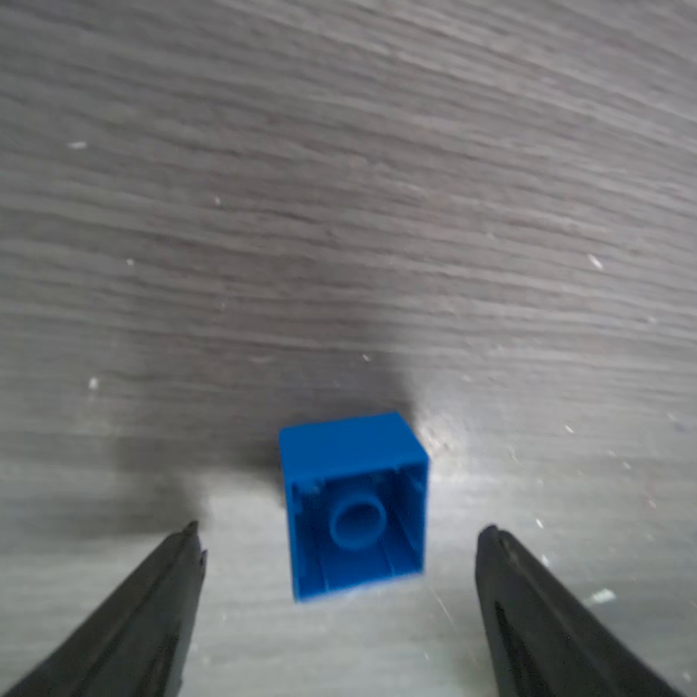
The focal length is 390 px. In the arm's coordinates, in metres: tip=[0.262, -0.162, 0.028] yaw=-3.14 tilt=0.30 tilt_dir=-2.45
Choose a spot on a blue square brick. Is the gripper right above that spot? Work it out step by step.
Blue square brick: pixel (354, 463)
Going straight down, the gripper lands at: (331, 556)
Error right in the picture ≈ 0.003 m
Error up in the picture ≈ 0.027 m
Picture right, in the arm's axes = (cos(yaw), sin(yaw)) = (cos(-3.14), sin(-3.14)) = (-1.000, -0.002)
Picture up, in the arm's axes = (-sin(yaw), cos(yaw)) = (0.002, -1.000)
Move = error right × picture right + error up × picture up = 0.003 × (-1.000, -0.002) + 0.027 × (0.002, -1.000) = (-0.003, -0.027) m
Goal = tip + move = (0.262, -0.162) + (-0.003, -0.027) = (0.259, -0.189) m
Distance to move = √((-0.003)² + (-0.027)²) = 0.027 m
Lined up (within 0.02 m)? 0.027 ≥ 0.02, so no
